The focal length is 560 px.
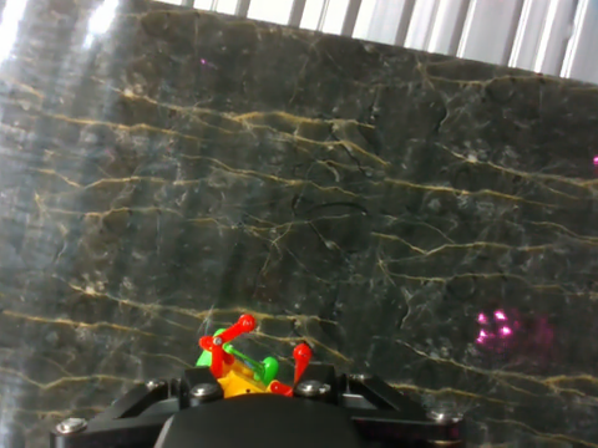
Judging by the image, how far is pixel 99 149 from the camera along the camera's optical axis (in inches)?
16.03

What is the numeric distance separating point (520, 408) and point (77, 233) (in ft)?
1.146

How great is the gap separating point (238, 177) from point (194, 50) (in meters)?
0.099

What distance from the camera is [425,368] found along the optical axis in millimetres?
421

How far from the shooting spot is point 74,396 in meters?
0.407

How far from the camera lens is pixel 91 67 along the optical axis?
0.406 meters

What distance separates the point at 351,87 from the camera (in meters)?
0.417

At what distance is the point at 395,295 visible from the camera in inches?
16.54

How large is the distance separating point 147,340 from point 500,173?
0.287 meters

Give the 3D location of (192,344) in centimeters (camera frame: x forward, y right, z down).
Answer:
(41.2, -7.8, 8.9)

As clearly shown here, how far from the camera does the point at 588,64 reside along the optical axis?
0.429m

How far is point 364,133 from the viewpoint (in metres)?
0.418

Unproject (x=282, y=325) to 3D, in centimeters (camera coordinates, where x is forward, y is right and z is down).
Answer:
(41.5, -1.2, 7.5)

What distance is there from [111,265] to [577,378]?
35.2cm

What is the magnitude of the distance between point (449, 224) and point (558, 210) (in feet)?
0.264

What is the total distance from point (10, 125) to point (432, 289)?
333 mm

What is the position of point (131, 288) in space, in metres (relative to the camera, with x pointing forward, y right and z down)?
(0.409, -0.123, 0.047)

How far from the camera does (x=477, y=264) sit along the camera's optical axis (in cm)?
42.3
